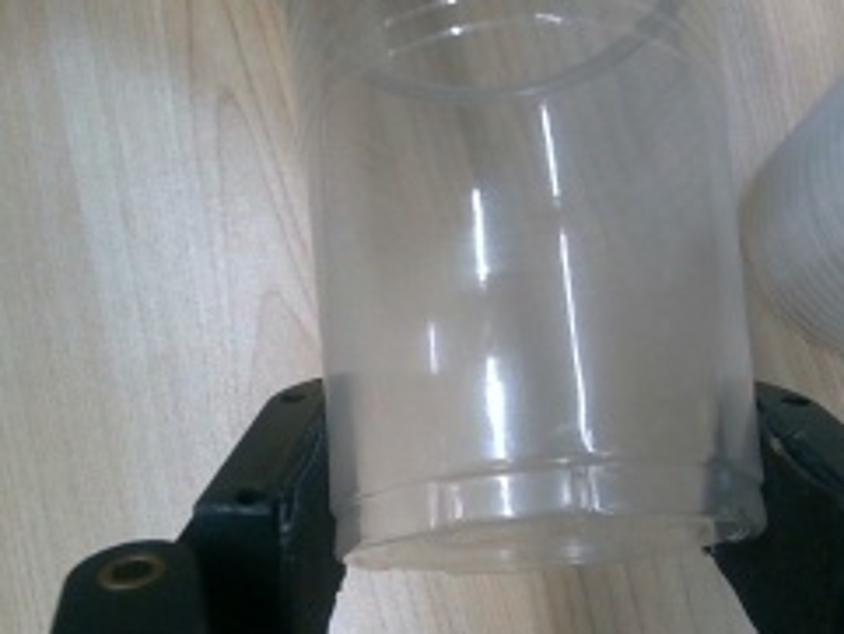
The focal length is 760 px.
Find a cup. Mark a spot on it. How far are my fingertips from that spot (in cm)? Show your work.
Where the fingertips would meet: at (517, 446), depth: about 11.2 cm
Cup: at (513, 124), depth: about 7.5 cm
Ahead = object depth - fingertip depth = 7.5 - 11.2 = -3.7 cm
Right of the fingertips: about -0.3 cm
Down from the fingertips: about -3.4 cm
Straight-line distance = sqrt(ahead^2 + right^2 + down^2) = sqrt((-3.7)^2 + (-0.3)^2 + (-3.4)^2) = 5.0 cm
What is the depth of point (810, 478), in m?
0.076
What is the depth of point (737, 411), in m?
0.082
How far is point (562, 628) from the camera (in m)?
0.197
